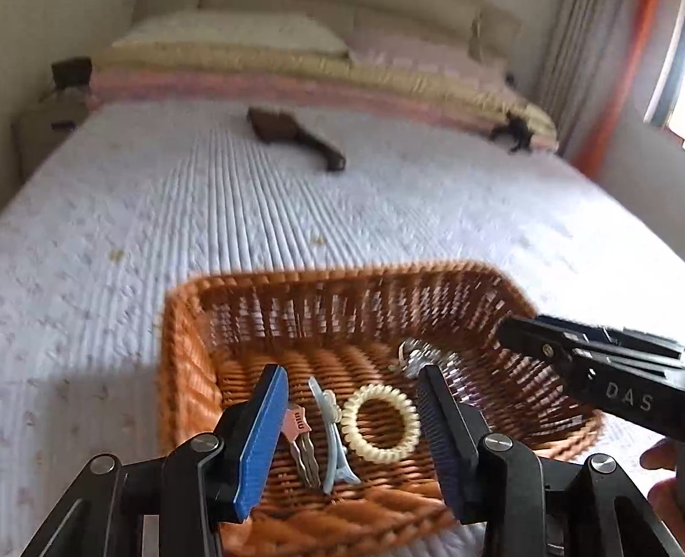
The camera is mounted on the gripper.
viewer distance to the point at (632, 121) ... 132.8 cm
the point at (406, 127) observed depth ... 95.6 cm
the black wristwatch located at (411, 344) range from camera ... black wristwatch not found
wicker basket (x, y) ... (188, 347)
